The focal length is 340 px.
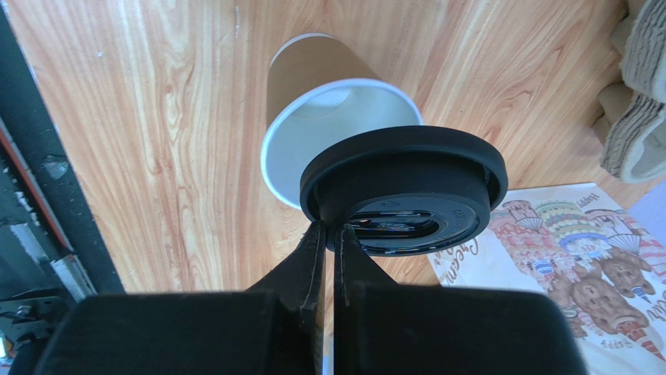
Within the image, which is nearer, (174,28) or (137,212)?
(174,28)

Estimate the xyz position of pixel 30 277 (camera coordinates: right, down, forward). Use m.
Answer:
(-0.287, 0.088, 0.320)

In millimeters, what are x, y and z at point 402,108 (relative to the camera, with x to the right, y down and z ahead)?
(41, -43, 186)

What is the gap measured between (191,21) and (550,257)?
37.9cm

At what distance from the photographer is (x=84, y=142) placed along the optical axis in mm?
237

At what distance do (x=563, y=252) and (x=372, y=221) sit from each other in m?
0.312

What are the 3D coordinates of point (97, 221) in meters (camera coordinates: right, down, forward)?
(-0.202, 0.031, 0.291)

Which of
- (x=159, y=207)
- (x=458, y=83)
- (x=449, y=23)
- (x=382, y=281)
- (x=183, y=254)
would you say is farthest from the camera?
(x=183, y=254)

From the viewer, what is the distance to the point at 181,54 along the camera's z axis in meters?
0.211

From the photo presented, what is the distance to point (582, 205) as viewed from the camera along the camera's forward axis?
398 millimetres

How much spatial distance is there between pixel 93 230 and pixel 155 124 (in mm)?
157

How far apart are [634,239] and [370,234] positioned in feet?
1.283

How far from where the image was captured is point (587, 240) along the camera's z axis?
0.360 metres

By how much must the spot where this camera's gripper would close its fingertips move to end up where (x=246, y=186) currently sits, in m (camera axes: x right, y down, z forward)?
(-0.073, -0.017, 0.153)

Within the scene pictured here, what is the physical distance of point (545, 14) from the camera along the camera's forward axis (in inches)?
9.80

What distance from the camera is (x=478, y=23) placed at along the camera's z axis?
0.241 meters

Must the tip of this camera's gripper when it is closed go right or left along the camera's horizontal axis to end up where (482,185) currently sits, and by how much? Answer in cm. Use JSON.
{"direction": "right", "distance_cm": 5.9}

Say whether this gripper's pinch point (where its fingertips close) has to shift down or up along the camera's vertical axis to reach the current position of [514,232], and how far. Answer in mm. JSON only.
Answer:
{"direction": "down", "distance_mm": 32}

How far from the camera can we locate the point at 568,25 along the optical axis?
0.853 ft

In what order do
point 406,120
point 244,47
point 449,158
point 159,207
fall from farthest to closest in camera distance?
point 159,207
point 244,47
point 406,120
point 449,158

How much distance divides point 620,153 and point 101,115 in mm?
422

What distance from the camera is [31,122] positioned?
235mm

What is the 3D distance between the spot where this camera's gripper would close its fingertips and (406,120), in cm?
7.9

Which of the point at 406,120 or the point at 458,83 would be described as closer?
the point at 406,120

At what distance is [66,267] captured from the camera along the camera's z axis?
12.62 inches

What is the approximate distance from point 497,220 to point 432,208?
28.3 centimetres
